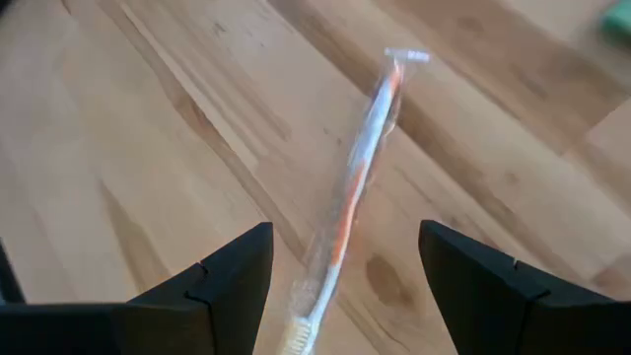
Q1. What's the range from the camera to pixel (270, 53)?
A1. 225 millimeters

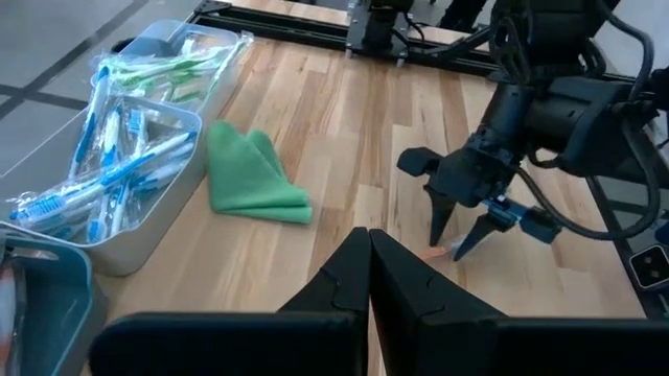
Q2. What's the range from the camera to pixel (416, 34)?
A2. 753 millimeters

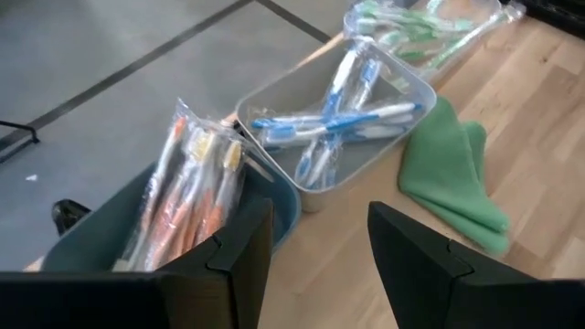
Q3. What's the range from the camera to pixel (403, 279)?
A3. 79 millimeters

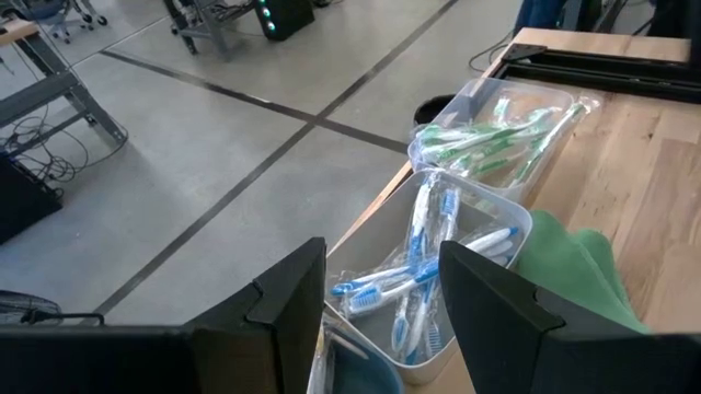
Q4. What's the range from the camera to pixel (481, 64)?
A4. 2327 millimeters

